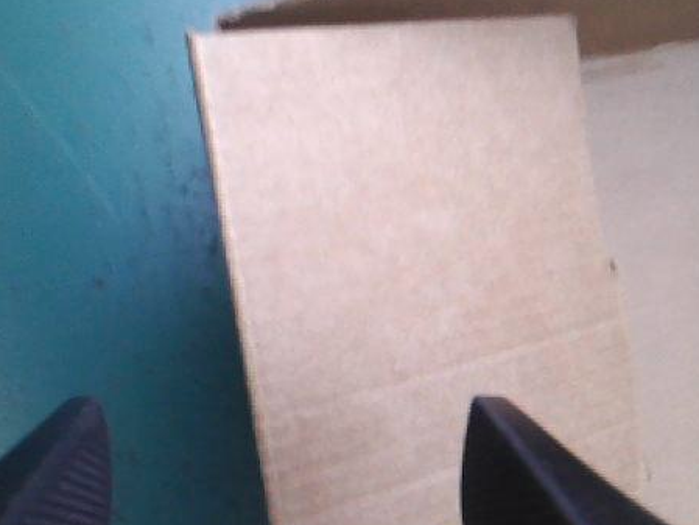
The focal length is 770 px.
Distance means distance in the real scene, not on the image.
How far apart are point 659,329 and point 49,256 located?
197 mm

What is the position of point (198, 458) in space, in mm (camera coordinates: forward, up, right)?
(241, -62, -48)

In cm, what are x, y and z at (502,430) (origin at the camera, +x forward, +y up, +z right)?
(10.5, -2.2, 2.0)

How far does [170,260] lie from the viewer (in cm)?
23.9

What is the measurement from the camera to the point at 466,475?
0.392ft

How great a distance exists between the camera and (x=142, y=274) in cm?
23.8

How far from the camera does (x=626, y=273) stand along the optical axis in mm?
260

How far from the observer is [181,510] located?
240 millimetres

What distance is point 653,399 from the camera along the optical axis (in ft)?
0.86

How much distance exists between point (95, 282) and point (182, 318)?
0.096ft

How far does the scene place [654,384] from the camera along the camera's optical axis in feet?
0.86

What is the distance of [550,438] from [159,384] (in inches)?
6.29

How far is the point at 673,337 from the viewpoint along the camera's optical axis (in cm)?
26.3

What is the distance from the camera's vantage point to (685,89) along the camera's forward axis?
10.34 inches

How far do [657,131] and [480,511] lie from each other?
187 mm

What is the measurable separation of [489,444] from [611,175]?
17.3 cm

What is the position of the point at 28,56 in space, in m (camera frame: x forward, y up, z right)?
(0.234, 0.064, -0.100)

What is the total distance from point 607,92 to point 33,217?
0.618 ft
